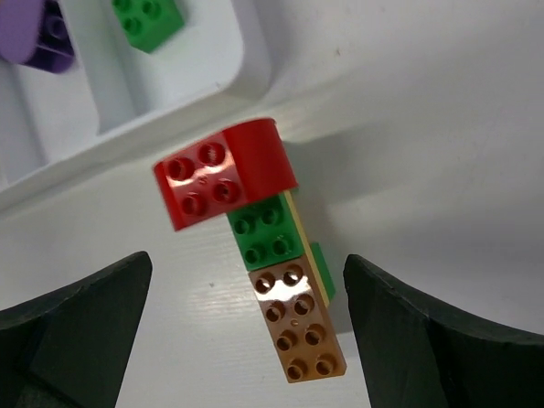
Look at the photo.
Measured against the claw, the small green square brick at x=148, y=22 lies left.
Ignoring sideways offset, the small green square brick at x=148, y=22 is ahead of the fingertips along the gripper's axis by 14 cm.
